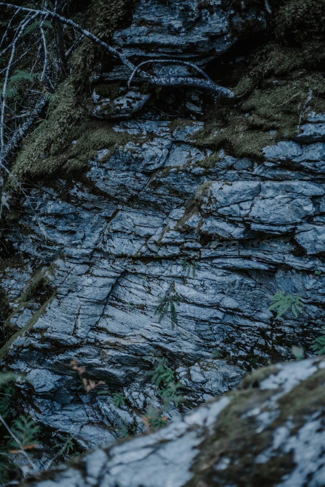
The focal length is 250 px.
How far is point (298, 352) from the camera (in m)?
1.99
